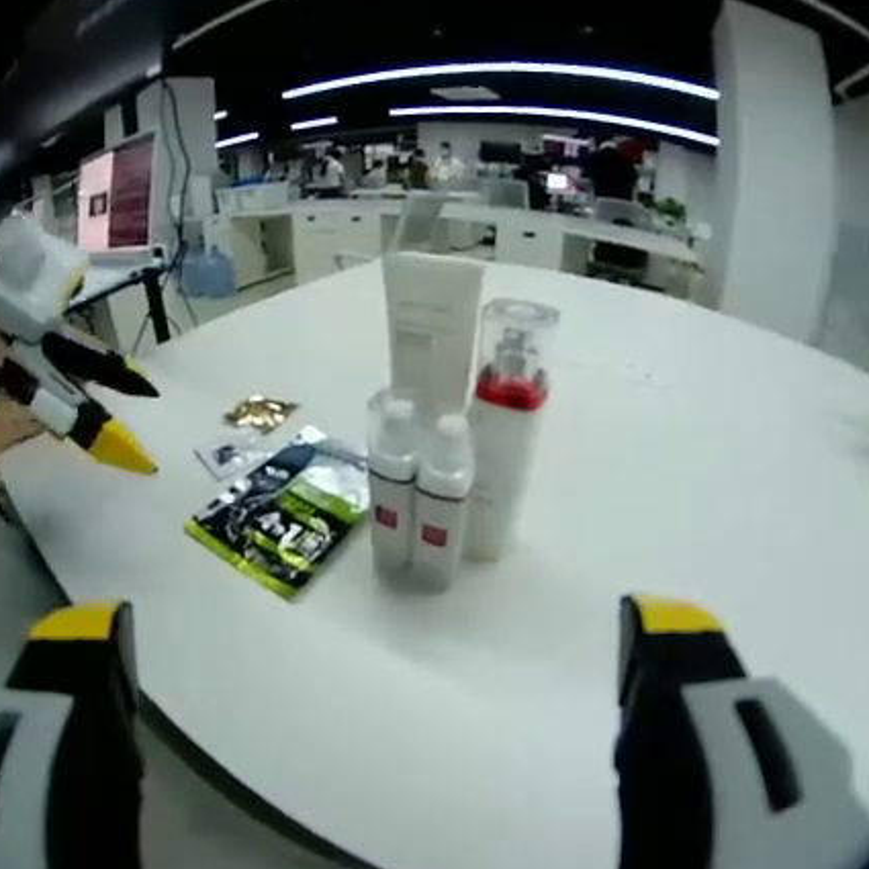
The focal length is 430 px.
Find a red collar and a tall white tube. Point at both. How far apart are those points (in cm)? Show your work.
Red collar: at (510, 393), depth ≈ 21.5 cm
Tall white tube: at (434, 334), depth ≈ 22.8 cm
Difference across the image ≈ 5.0 cm
Depth difference = 22.8 - 21.5 = 1.3 cm
Straight-line distance = √(difference across the image² + depth difference²) = √(5.0² + 1.3²) = 5.2 cm
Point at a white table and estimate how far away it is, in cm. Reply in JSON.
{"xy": [710, 538], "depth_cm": 25.7}
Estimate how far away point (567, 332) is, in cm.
62.9
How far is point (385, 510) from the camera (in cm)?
23.7
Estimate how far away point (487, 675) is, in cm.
19.7
